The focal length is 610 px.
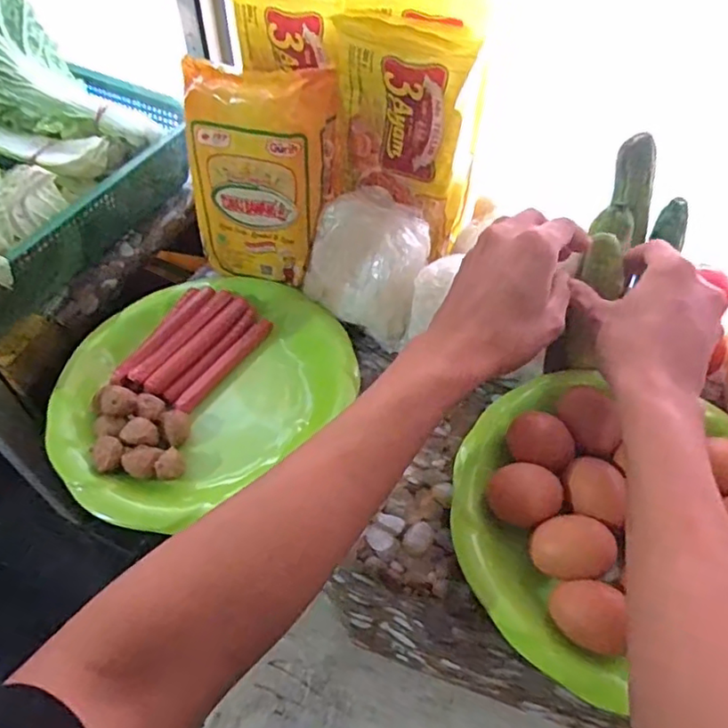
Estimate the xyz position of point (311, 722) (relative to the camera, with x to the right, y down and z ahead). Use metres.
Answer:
(-0.047, 0.326, 0.551)

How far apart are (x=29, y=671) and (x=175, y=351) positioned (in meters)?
0.291

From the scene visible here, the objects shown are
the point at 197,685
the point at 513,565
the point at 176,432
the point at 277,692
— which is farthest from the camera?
the point at 277,692

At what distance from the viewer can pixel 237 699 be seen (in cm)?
55.8

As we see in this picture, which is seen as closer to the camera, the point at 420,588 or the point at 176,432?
the point at 420,588

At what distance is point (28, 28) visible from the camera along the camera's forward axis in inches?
25.63

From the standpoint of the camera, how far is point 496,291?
1.204 ft

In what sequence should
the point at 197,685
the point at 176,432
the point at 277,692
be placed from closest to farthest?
the point at 197,685 < the point at 176,432 < the point at 277,692

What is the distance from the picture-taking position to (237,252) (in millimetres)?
556

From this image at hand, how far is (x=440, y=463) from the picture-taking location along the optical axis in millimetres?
466

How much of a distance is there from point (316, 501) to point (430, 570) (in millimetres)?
146

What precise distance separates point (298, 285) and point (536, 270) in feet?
0.845

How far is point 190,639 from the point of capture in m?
0.273

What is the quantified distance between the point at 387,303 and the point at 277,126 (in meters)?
0.164

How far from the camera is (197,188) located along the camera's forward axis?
0.532m

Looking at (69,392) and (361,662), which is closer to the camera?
(69,392)

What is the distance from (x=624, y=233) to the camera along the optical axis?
18.49 inches

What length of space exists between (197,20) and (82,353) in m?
0.326

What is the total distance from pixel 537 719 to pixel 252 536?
0.391 m

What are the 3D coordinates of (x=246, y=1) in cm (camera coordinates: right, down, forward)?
(-9.6, -29.7, 49.6)

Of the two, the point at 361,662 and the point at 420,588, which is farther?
the point at 361,662

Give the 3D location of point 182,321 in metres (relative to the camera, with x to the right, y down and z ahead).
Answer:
(-0.156, -0.037, 0.523)

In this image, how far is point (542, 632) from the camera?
1.217 ft
